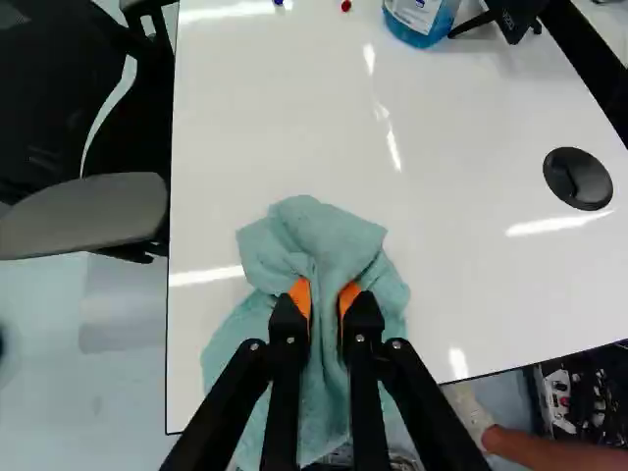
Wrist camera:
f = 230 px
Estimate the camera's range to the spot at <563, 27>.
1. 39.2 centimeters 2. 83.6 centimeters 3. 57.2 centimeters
1. 39.2 centimeters
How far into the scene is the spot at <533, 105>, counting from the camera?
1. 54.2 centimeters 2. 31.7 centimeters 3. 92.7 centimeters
2. 31.7 centimeters
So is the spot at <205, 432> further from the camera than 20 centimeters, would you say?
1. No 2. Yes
1. No
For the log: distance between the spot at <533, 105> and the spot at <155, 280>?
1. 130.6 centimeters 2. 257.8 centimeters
1. 130.6 centimeters
